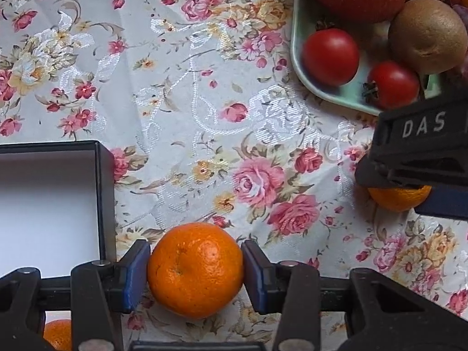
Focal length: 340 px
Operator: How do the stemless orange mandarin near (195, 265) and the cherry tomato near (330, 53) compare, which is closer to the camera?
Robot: stemless orange mandarin
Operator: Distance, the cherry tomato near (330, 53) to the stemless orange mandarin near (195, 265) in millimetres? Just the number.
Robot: 133
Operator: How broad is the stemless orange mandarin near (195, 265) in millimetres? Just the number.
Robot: 38
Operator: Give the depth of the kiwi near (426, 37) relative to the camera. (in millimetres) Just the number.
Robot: 148
